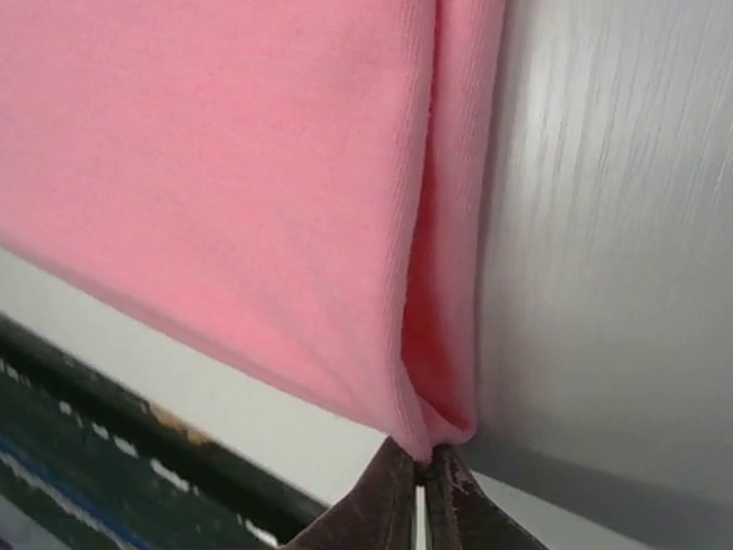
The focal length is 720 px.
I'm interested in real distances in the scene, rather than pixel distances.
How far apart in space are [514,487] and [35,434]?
0.238 metres

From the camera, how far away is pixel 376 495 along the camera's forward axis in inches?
4.04

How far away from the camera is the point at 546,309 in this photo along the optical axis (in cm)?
12.0

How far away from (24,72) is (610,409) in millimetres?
145

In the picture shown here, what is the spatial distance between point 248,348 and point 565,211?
83mm

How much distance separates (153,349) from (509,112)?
0.137 meters

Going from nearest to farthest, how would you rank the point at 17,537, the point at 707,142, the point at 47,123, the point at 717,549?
the point at 707,142 → the point at 717,549 → the point at 47,123 → the point at 17,537

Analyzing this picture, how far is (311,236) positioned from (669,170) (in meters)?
0.065

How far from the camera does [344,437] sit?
173mm

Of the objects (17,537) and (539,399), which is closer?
(539,399)

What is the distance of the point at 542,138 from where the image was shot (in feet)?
0.349

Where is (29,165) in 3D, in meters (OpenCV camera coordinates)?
(-0.082, -0.027, 0.187)

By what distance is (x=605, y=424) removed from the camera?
0.403 ft

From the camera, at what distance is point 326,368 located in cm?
14.8

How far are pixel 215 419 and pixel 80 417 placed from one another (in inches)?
3.50

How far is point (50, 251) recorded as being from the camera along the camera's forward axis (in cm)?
20.1

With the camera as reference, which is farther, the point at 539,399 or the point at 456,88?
the point at 539,399

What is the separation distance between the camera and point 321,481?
0.613 ft

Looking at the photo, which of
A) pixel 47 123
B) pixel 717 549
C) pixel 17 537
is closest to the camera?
pixel 717 549

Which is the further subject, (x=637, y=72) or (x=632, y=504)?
(x=632, y=504)

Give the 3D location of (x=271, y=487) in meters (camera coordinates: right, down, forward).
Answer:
(-0.029, 0.065, 0.219)

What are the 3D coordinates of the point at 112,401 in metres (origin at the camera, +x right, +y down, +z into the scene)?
(-0.089, 0.045, 0.261)

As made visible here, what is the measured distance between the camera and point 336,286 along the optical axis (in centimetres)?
13.5
